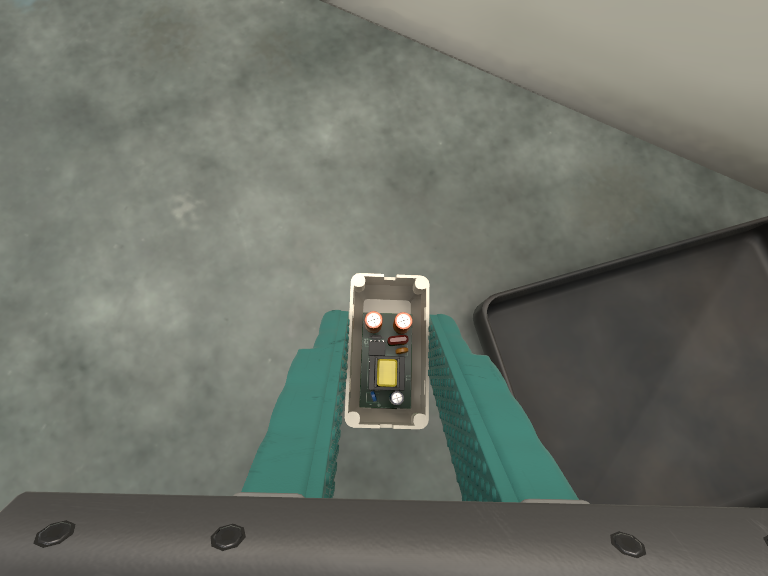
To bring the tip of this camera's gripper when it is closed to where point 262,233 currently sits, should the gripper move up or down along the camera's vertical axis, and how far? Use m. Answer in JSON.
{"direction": "up", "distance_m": 0.059}

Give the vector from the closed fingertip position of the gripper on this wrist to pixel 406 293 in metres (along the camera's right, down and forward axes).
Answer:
(0.009, -0.020, 0.013)

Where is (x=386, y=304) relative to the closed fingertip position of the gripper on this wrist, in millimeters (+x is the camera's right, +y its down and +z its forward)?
(0, -14, 15)

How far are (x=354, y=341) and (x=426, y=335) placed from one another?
0.113 ft

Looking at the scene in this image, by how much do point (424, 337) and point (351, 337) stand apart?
32 mm

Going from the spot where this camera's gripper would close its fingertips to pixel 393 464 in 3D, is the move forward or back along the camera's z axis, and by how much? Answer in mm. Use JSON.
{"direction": "forward", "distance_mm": 73}

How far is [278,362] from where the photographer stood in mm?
291

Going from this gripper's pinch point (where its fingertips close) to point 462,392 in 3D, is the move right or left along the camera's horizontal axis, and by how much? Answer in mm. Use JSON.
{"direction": "right", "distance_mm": 21}

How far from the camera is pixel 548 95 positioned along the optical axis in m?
0.370

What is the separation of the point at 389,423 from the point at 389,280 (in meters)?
0.063

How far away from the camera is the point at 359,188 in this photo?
12.68 inches

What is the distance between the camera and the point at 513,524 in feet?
0.231

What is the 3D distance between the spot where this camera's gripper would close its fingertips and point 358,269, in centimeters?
10.9

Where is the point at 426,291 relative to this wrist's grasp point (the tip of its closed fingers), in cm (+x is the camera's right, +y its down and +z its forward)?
(1.7, -2.1, -0.4)

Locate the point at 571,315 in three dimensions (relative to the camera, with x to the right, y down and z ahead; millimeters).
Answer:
(125, 18, 305)

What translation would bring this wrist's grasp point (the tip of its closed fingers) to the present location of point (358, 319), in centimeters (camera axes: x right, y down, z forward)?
(-1.4, -0.7, 0.9)

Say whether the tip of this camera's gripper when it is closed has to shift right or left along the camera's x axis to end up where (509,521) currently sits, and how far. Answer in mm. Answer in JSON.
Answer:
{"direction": "right", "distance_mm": 18}

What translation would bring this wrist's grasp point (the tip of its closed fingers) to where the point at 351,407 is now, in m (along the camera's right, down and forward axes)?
(-0.016, 0.031, -0.003)

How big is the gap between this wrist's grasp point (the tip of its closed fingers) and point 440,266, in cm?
11.7

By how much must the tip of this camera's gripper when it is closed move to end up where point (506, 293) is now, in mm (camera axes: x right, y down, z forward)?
(73, -19, 71)
